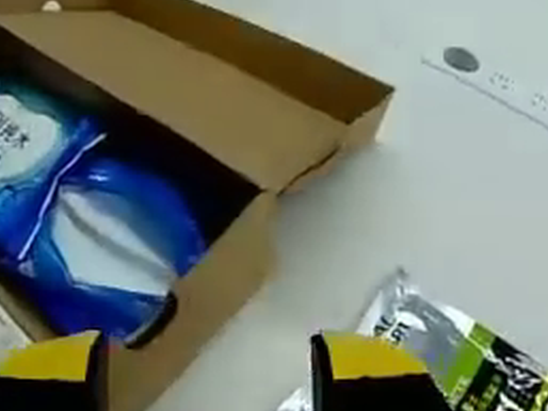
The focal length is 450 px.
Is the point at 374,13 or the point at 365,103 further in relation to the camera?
the point at 374,13

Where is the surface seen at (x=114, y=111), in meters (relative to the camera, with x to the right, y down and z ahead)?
(-0.090, -0.052, 0.238)

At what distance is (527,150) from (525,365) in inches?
7.36

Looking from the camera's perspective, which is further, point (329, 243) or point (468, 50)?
point (468, 50)

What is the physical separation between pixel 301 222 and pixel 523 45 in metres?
0.355

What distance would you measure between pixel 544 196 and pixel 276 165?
23.4cm

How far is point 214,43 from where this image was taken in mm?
362

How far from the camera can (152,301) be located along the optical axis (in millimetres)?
198

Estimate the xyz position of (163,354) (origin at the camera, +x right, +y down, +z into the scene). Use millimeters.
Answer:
(-47, 67, 187)

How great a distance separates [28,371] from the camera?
0.081m

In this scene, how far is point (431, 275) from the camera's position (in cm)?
27.4

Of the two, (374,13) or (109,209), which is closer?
(109,209)

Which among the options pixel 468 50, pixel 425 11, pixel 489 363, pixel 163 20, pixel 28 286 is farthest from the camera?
pixel 425 11

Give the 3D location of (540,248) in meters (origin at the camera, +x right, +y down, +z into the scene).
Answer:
(0.195, 0.037, 0.286)

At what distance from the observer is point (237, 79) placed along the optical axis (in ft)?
1.089

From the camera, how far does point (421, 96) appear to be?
0.372 m

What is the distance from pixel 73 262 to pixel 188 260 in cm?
6.4

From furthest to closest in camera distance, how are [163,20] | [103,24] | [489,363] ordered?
1. [163,20]
2. [103,24]
3. [489,363]

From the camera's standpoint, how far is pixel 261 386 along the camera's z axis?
0.232 metres

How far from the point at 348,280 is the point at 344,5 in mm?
325

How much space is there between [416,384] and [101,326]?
0.168 m

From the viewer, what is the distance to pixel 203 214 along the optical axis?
0.230m

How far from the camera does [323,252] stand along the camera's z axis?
0.929 ft
